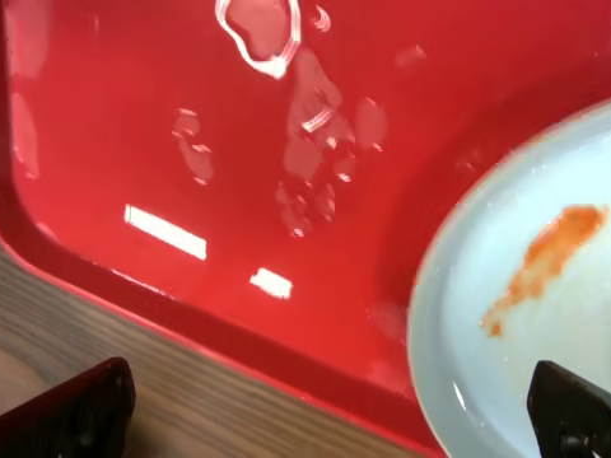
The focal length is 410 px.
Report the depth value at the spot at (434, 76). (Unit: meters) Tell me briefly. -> Somewhere near 0.147 metres.
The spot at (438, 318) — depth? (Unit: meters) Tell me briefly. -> Depth: 0.168 metres.
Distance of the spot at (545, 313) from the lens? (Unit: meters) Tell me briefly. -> The depth is 0.157 metres.
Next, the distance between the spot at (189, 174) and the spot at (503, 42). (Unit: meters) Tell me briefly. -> My estimate is 0.142 metres.
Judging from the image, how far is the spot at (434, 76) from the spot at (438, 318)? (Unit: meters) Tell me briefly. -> 0.095 metres or so.
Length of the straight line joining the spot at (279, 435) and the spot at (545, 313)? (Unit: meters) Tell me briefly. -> 0.161 metres
